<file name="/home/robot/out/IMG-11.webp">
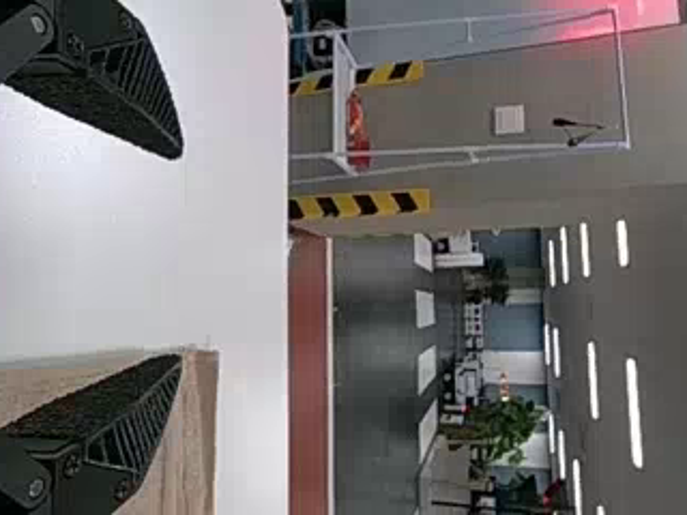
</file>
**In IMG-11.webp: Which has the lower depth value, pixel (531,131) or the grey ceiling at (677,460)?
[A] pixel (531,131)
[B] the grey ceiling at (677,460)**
A

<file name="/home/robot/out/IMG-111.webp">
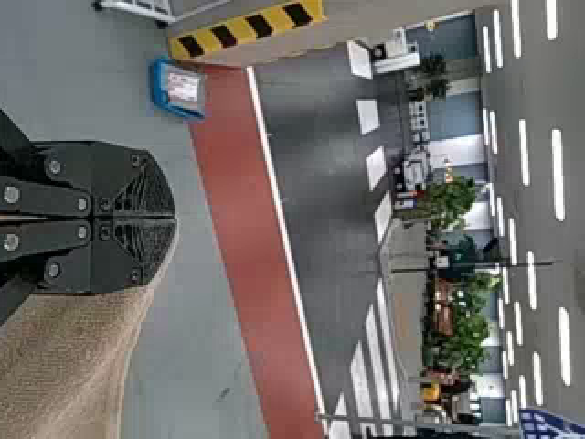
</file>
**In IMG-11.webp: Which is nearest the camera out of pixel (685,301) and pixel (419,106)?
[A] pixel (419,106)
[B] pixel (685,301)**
A

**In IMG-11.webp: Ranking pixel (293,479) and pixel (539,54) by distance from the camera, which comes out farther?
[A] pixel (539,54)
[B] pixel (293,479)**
B

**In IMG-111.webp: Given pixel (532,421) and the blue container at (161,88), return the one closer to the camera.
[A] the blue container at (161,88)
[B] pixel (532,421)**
A

